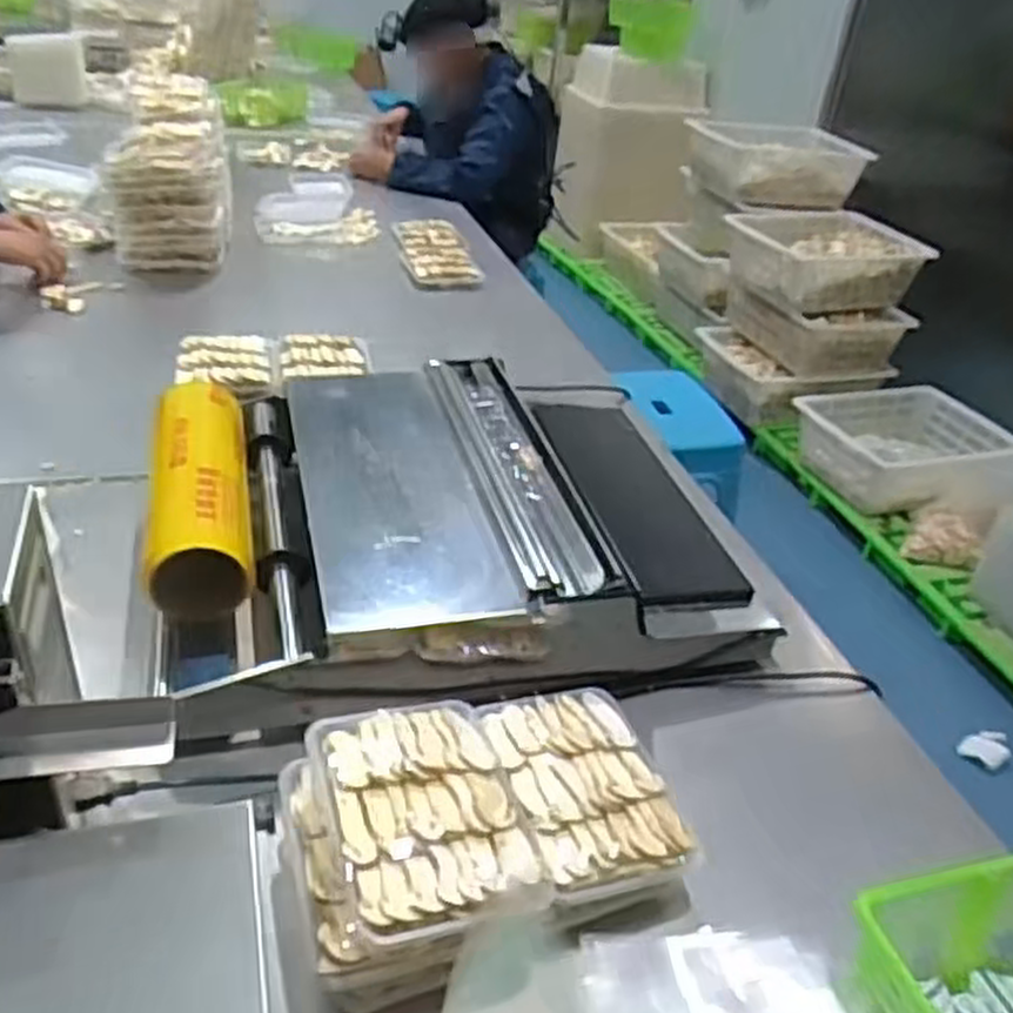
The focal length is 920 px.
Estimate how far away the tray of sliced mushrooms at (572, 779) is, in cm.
71.9
